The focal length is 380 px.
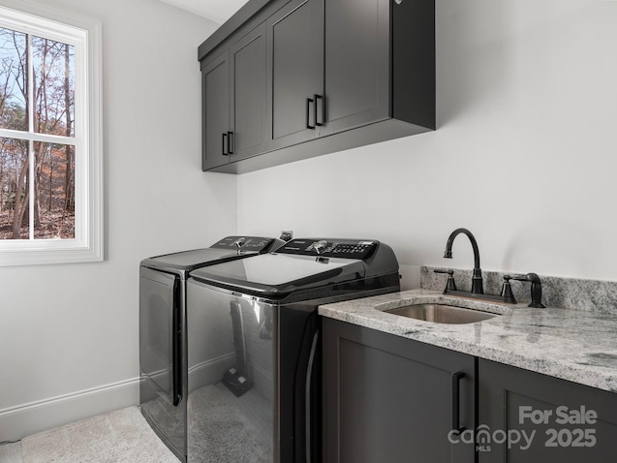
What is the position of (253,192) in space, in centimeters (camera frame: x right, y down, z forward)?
(-45, -32, 308)

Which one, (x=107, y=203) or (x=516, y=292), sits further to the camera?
(x=107, y=203)

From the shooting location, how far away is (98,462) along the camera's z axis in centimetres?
201

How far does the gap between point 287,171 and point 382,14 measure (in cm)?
131

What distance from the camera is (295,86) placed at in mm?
2031

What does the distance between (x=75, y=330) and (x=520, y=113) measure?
2.79m

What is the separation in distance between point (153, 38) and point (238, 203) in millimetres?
1375

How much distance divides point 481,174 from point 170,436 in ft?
6.93

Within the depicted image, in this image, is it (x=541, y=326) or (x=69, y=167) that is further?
(x=69, y=167)

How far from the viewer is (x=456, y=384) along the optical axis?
993mm

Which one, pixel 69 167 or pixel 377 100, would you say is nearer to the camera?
pixel 377 100

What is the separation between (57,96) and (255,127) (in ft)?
4.47

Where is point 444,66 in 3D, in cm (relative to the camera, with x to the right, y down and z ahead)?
(64, -78, 179)

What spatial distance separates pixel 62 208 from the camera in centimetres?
252

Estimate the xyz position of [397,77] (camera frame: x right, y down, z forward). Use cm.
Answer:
(38, -65, 160)

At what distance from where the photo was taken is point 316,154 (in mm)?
2391

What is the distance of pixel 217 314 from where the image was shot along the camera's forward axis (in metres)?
1.69

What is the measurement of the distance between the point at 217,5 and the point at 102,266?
2049mm

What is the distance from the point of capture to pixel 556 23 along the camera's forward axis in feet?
4.71

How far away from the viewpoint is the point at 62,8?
241cm

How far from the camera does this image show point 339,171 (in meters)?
2.30

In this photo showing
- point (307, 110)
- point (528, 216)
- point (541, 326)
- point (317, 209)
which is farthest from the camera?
point (317, 209)

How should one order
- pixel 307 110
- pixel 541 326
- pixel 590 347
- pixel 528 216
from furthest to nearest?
1. pixel 307 110
2. pixel 528 216
3. pixel 541 326
4. pixel 590 347
